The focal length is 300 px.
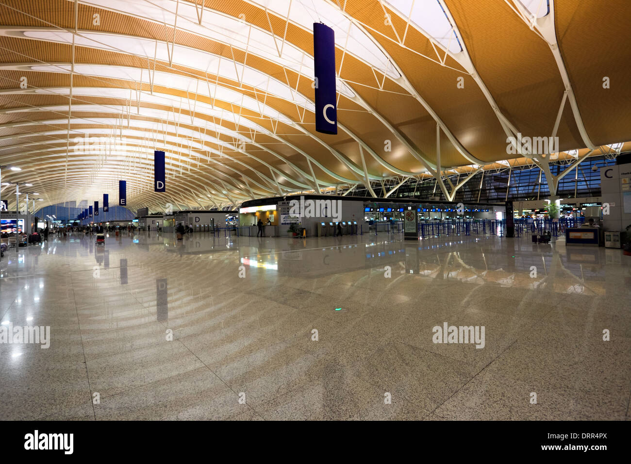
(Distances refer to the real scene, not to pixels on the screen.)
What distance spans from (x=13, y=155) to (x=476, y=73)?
162ft

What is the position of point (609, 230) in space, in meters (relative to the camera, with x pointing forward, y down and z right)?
(13.98, -0.06, 13.58)

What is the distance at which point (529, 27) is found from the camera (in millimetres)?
16047

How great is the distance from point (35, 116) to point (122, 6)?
66.7 ft

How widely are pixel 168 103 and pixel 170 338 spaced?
30.2 meters

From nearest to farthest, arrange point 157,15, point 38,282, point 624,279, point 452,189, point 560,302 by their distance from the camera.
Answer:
1. point 560,302
2. point 624,279
3. point 38,282
4. point 157,15
5. point 452,189

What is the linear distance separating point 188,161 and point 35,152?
1923 centimetres

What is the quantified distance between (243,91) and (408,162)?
68.1ft

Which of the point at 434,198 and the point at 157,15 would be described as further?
the point at 434,198

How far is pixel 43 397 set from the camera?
8.91 feet

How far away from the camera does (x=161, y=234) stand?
160 feet

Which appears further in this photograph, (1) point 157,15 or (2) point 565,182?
(2) point 565,182

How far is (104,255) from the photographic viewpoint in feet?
54.0

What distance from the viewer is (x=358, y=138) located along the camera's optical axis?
32.9 m

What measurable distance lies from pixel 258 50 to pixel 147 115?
16.3 m

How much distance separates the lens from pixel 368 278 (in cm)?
799

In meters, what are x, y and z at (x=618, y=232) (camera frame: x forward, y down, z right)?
(13.06, 0.03, 13.06)

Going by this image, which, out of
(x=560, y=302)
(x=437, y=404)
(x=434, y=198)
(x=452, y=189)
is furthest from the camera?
(x=434, y=198)

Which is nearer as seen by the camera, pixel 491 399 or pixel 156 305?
pixel 491 399

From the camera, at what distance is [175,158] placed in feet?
165

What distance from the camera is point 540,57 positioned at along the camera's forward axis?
58.9ft

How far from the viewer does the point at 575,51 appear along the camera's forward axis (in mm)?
16953
